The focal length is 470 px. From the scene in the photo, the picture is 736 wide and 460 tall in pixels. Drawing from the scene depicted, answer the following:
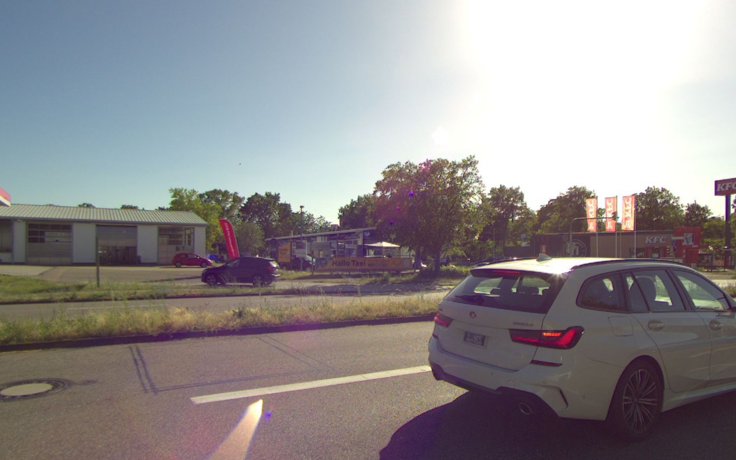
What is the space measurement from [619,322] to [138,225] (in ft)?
182

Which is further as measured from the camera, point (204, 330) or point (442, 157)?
point (442, 157)

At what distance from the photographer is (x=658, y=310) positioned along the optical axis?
414 centimetres

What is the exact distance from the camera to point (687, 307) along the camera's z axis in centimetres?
435

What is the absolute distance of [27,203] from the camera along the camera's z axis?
53.5m

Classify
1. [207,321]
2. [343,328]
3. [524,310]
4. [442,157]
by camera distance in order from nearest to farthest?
[524,310]
[207,321]
[343,328]
[442,157]

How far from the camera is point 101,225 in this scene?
5050 centimetres

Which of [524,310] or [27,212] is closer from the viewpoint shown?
[524,310]

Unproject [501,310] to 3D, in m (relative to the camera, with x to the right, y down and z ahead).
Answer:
(1.08, 0.62, 3.78)

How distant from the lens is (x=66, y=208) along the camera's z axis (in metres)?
53.1

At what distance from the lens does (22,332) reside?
7.04 metres

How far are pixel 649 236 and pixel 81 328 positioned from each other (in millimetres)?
81752

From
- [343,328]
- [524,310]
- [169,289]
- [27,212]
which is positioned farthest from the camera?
[27,212]

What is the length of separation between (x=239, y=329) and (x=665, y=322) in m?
6.62

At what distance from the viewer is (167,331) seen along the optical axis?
788 centimetres

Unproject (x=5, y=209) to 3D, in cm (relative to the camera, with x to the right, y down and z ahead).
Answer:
(-3626, -199, 4717)

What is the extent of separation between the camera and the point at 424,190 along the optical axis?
104ft

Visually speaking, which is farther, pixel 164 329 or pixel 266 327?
pixel 266 327

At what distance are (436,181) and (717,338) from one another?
89.6ft

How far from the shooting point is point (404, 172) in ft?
110

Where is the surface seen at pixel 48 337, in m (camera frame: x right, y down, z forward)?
(-4.89, 1.59, 7.15)

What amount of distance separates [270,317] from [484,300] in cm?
582

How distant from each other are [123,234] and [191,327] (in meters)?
49.4
